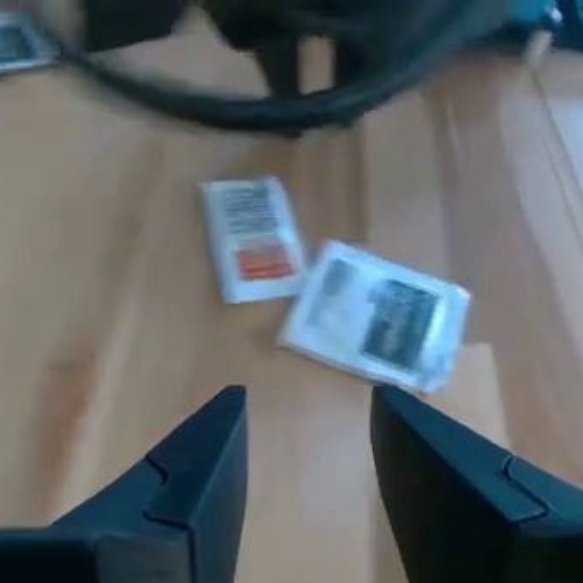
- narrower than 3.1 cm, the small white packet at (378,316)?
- No
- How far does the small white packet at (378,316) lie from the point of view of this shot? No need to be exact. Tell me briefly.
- The small white packet at (378,316) has a depth from the camera of 20 cm.
